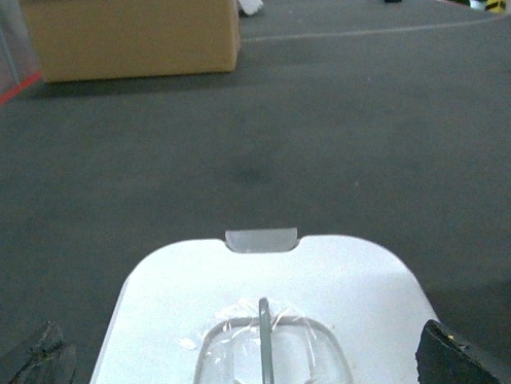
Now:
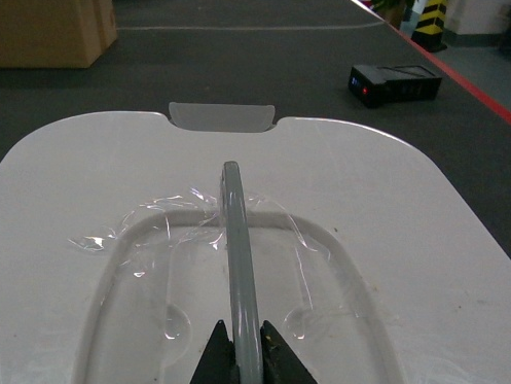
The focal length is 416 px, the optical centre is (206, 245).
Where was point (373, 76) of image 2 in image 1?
out of view
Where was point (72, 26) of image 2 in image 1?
[223, 31]
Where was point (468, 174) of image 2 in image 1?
out of view
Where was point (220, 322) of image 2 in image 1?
on the gripper
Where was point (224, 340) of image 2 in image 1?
on the gripper
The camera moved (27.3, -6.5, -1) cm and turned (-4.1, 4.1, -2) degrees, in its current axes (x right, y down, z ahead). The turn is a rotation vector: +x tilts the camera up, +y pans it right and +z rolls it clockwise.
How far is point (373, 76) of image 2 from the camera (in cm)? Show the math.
Same point in image 1: out of view, so can't triangulate
Depth ~ 74.5 cm
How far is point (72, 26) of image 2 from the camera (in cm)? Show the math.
Same point in image 1: (223, 31)
Lens distortion: small
With the camera's turn undone = (223, 31) rotated by (4.1, -4.1, 2) degrees = (202, -8)
Shift in x = 202 - 72 = 130 px
Pixels from centre = 202 - 206 = -4 px
Depth = (focal length * move right - pixels from centre * move ahead) / shift = (416 * 27.3 - (-4) * (-1)) / 130 = (11356.8 - 4) / 130 = 11352.8 / 130 = 87.3 cm
